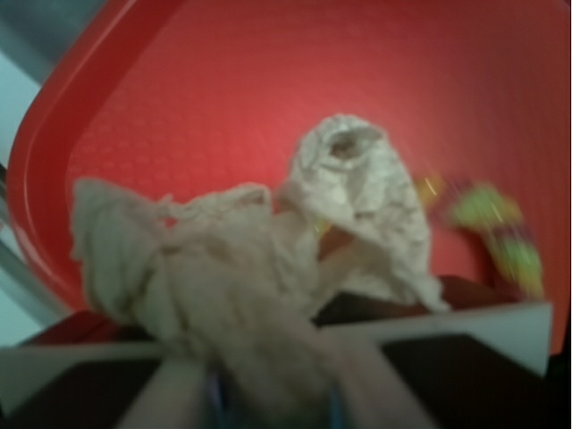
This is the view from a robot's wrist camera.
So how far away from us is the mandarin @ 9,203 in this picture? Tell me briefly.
I don't see the mandarin anywhere in the frame.

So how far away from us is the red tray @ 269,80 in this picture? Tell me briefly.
11.9 cm or so.

